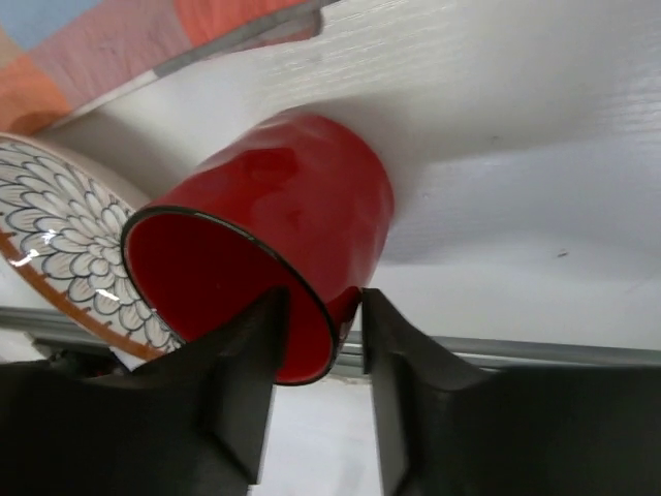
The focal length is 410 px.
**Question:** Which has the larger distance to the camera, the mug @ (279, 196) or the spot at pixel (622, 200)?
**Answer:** spot at pixel (622, 200)

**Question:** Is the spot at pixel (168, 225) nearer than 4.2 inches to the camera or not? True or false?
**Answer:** False

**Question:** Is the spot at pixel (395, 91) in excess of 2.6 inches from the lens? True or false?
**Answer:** True

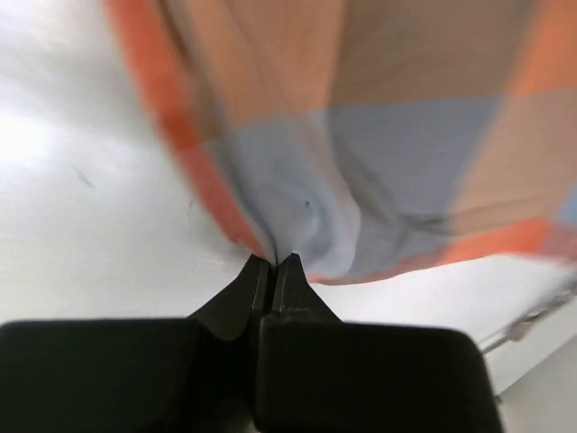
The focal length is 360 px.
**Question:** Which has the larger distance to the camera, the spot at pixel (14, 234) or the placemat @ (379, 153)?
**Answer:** placemat @ (379, 153)

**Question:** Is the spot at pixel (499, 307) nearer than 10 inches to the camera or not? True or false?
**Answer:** False

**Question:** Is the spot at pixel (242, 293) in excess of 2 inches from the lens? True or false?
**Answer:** True

